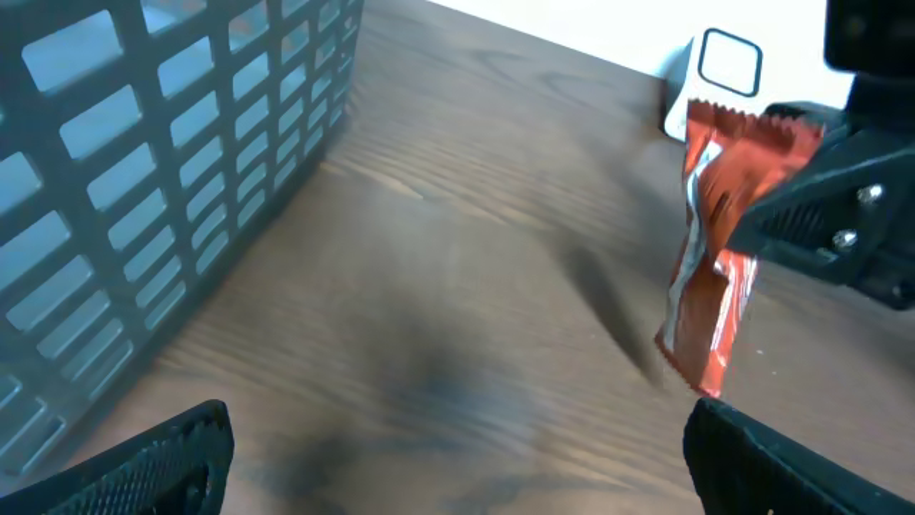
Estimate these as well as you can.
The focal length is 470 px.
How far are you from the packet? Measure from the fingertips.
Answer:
172 mm
